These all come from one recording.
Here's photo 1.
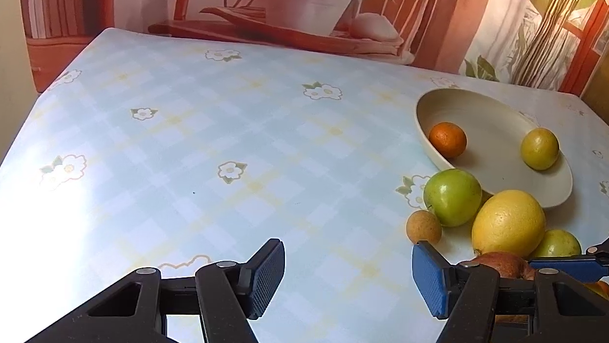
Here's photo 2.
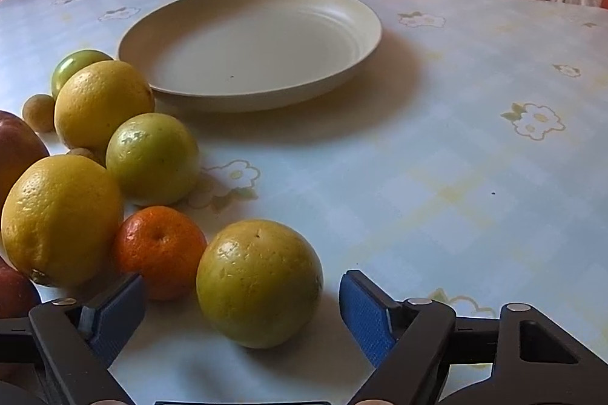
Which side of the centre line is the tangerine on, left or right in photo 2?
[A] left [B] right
A

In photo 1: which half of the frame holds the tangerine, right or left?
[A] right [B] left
A

